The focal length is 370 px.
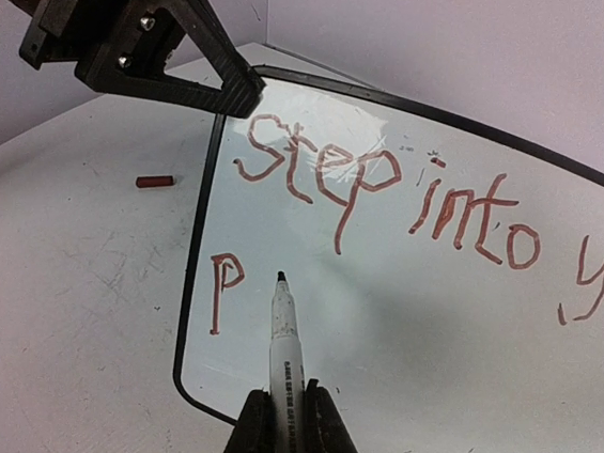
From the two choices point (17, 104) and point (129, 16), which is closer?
point (129, 16)

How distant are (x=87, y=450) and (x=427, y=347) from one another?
0.789 ft

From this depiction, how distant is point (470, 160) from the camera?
0.480 feet

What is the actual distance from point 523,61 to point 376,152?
462mm

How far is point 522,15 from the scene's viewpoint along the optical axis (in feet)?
1.318

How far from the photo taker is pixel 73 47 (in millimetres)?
133

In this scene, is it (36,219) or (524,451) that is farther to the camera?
(36,219)

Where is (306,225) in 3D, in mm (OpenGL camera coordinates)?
(2, 0, -173)

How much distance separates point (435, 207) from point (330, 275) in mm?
59

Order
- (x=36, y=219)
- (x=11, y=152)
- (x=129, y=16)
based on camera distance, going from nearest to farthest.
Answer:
(x=129, y=16) → (x=36, y=219) → (x=11, y=152)

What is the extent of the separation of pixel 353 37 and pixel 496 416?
25.73 inches

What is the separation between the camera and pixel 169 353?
26.5cm

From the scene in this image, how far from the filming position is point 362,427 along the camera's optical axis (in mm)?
190

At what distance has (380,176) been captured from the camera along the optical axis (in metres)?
0.159

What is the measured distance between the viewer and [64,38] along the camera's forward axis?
12.2cm

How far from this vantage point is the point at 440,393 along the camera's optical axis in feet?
0.565

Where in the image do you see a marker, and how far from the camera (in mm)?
(284, 356), 101 mm

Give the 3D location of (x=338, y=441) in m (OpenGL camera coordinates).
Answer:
(0.008, -0.043, -0.066)
